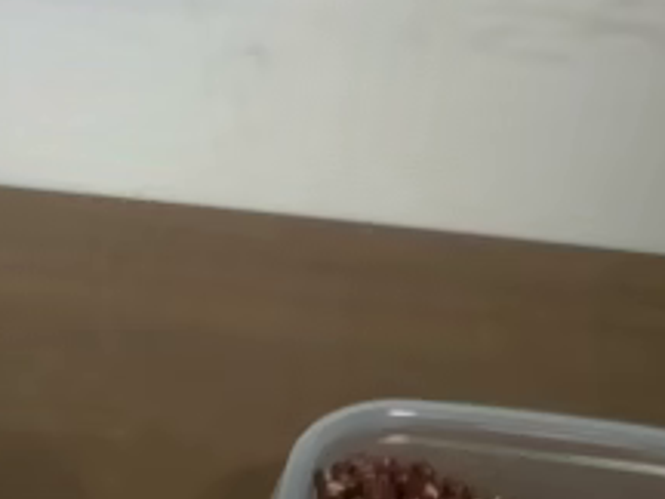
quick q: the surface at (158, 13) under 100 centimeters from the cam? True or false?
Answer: true
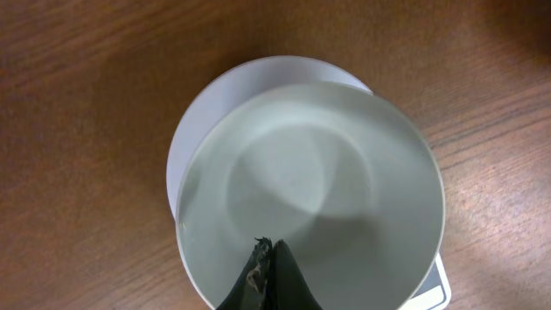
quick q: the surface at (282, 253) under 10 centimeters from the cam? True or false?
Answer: true
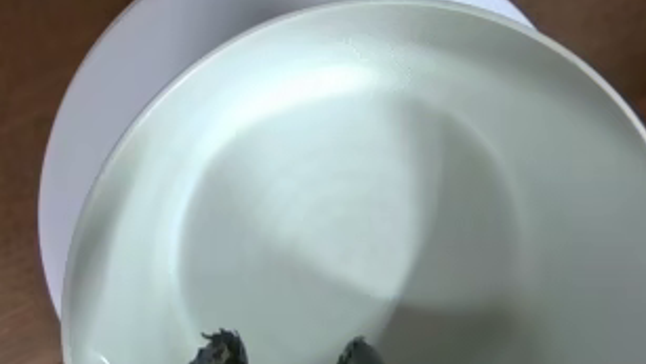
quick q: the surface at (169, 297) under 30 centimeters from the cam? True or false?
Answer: true
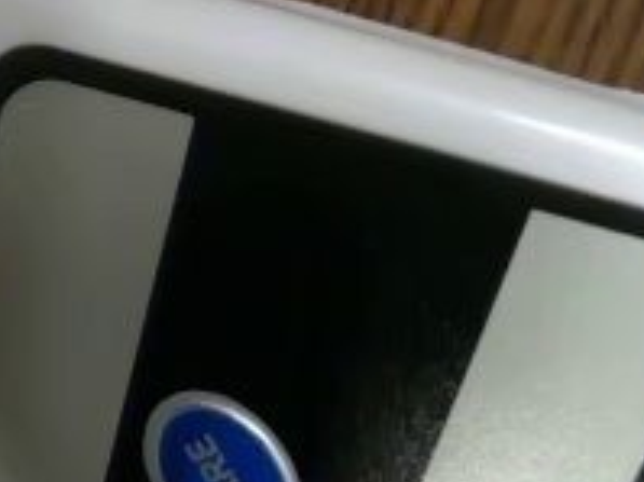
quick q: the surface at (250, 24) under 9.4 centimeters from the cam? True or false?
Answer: true
